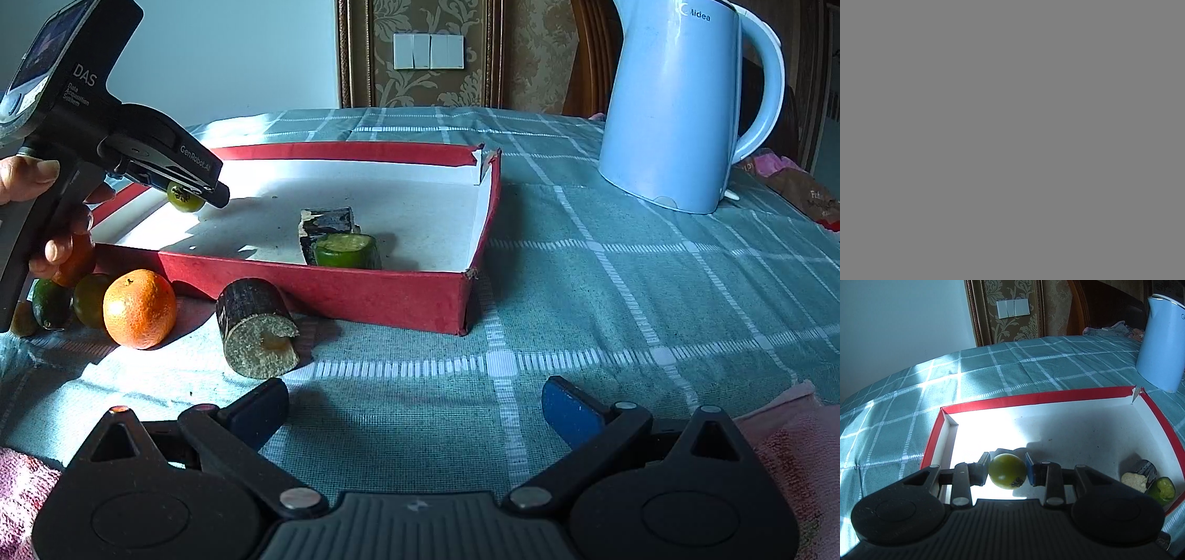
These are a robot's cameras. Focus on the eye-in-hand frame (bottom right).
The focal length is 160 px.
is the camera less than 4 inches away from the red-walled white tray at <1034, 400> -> No.
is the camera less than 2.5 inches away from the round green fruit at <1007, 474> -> No.
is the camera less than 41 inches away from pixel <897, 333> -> Yes.
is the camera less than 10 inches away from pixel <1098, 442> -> Yes.
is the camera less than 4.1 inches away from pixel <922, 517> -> Yes.
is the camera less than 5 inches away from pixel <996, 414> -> No.
